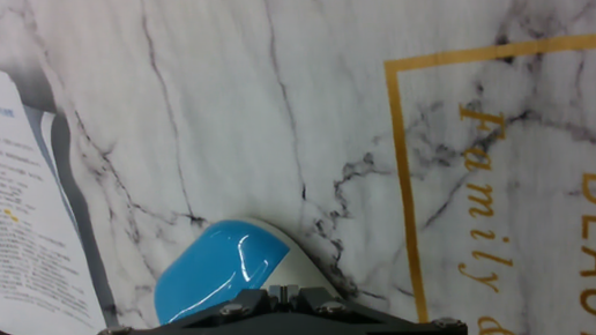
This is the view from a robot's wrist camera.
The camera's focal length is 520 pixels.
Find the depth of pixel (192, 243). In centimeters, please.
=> 36.3 cm
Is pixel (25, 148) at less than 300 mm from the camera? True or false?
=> false
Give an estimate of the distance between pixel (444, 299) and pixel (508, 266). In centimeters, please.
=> 4.1 cm
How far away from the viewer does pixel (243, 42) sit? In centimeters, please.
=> 26.9 cm
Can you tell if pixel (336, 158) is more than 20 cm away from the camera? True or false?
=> true
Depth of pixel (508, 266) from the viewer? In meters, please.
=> 0.244 m
